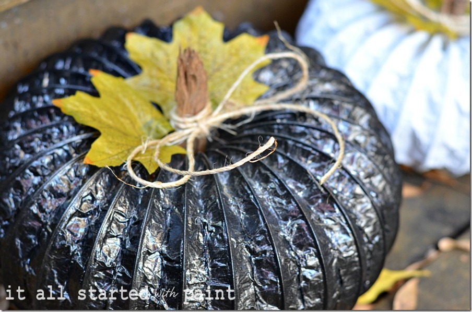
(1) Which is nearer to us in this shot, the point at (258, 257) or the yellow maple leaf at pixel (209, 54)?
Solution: The point at (258, 257)
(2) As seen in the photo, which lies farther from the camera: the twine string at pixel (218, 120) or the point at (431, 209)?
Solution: The point at (431, 209)
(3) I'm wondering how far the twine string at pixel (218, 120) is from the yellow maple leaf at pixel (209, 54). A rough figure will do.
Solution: 75 millimetres
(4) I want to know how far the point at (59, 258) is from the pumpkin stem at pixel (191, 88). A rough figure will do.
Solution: 146 millimetres
